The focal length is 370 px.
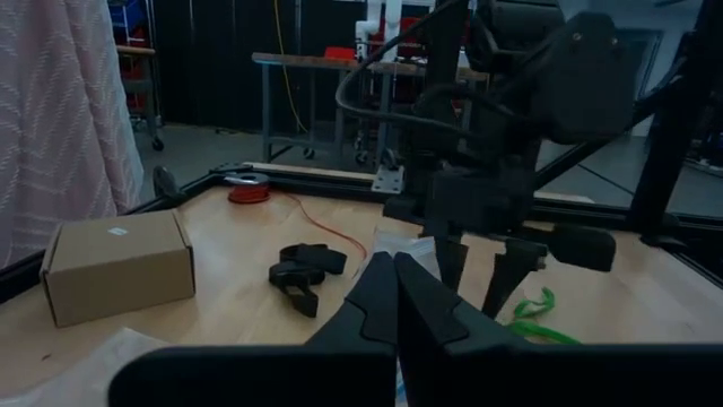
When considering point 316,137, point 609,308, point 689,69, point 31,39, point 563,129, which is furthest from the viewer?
point 316,137

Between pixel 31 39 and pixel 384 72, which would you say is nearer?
pixel 31 39

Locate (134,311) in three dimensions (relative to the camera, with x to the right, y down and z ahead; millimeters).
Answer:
(-199, 91, 315)

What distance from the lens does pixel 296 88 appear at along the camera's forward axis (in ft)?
11.923

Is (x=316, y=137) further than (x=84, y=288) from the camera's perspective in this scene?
Yes

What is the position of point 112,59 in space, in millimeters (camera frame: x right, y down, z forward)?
(-833, -488, 1199)

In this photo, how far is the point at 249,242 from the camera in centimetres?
45.3

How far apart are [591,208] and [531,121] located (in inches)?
18.43

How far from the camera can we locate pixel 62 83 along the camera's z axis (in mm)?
993

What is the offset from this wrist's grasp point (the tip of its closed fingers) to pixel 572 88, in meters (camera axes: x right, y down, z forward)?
(0.117, -0.091, 0.112)

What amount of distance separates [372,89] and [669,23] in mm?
3782

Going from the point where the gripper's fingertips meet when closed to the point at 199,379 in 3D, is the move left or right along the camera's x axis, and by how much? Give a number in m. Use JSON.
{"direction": "left", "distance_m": 0.026}

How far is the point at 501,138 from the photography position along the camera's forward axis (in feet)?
0.925

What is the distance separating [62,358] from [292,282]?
0.587 ft

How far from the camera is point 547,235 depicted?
27.2 cm

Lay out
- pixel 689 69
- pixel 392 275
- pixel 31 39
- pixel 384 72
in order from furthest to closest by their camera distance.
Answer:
1. pixel 384 72
2. pixel 31 39
3. pixel 689 69
4. pixel 392 275

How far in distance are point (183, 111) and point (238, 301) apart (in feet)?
16.397

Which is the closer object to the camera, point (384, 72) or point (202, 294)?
point (202, 294)

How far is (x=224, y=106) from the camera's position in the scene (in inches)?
179.82

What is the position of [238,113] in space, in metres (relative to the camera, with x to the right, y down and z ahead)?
(-1.565, -1.167, 4.572)

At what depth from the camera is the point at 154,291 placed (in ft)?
1.046

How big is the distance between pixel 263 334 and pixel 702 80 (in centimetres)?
63.7

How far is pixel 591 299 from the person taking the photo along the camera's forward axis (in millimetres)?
389

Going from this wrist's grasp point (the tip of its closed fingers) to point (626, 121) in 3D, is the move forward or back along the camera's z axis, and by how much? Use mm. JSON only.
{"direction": "forward", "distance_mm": 110}

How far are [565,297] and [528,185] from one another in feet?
0.594

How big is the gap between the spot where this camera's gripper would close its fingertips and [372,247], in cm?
35.8

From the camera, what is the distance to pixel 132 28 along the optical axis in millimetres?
4089
